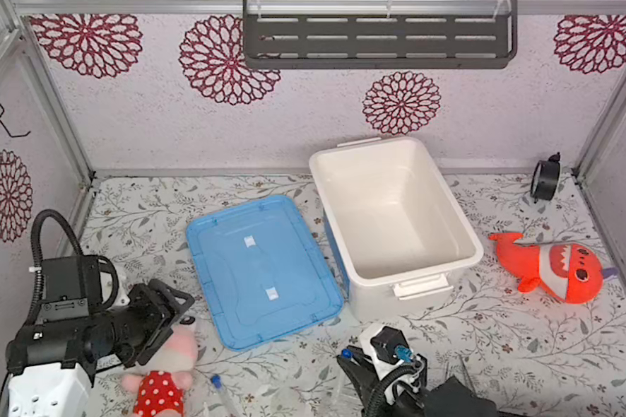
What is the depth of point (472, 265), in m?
0.873
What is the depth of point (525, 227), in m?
1.142
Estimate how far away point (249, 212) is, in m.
1.165
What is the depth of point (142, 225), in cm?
114.6
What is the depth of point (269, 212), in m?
1.166
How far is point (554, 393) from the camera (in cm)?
90.0
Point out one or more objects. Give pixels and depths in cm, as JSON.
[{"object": "white plastic storage bin", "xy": [397, 227], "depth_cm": 115.1}, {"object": "blue plastic bin lid", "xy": [261, 277], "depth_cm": 106.6}]
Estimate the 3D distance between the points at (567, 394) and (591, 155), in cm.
59.3
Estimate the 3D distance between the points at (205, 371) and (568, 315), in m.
0.686
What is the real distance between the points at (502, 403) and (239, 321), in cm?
48.3
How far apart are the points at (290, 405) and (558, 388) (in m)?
0.466
